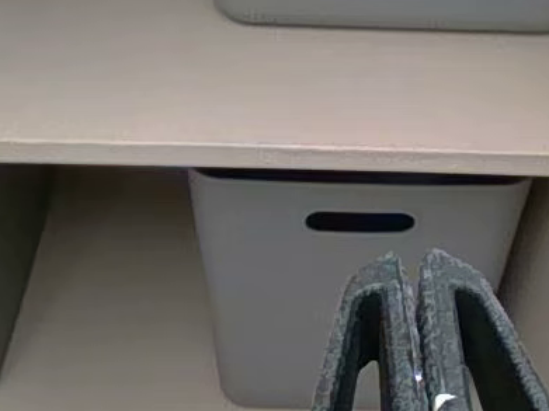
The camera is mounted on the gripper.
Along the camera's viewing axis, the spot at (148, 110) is 51.9 cm out.
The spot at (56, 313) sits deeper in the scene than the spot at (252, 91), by 39.7 cm.
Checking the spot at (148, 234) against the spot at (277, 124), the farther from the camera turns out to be the spot at (148, 234).
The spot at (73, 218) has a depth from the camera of 102.7 cm.
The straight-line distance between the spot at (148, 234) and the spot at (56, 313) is 13.9 cm.
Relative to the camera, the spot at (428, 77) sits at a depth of 54.1 cm.
